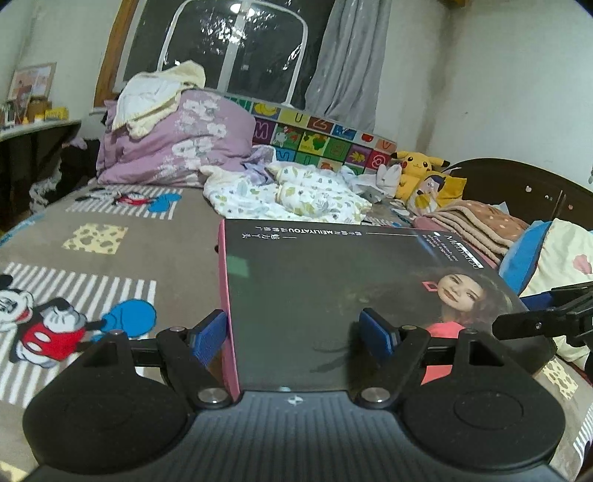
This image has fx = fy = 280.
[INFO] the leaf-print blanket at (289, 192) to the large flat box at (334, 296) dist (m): 0.767
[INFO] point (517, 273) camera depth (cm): 68.1
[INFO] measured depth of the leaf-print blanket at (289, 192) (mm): 913
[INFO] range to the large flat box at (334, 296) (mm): 177
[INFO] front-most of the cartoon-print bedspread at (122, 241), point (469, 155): cartoon-print bedspread at (122, 241)
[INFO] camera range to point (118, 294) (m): 0.391
